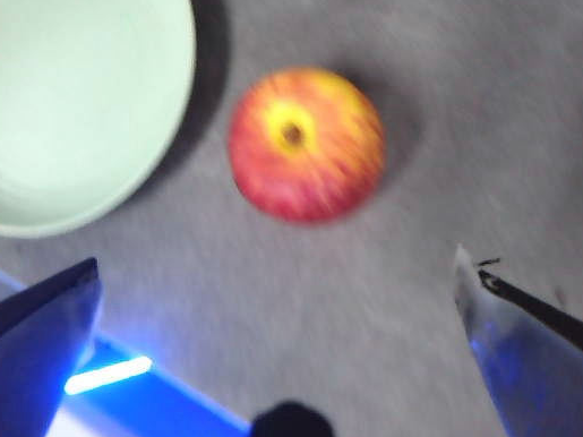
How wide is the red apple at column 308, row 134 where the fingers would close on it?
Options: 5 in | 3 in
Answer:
3 in
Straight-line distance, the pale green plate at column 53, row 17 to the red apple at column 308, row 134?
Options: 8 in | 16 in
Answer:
8 in
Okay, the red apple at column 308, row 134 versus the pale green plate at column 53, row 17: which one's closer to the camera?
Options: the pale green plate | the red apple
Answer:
the red apple
